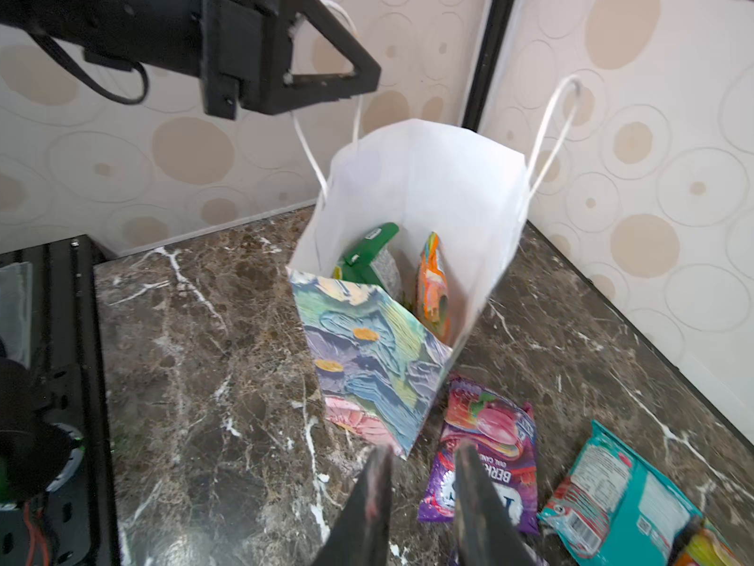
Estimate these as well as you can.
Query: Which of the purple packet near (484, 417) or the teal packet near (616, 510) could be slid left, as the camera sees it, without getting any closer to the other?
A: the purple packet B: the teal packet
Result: A
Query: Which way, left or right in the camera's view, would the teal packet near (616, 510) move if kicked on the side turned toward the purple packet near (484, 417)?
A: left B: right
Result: B
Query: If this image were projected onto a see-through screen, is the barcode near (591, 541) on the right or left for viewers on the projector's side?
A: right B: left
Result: A
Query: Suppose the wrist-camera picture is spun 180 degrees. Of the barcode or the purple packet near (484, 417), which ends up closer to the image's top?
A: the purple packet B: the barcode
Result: B
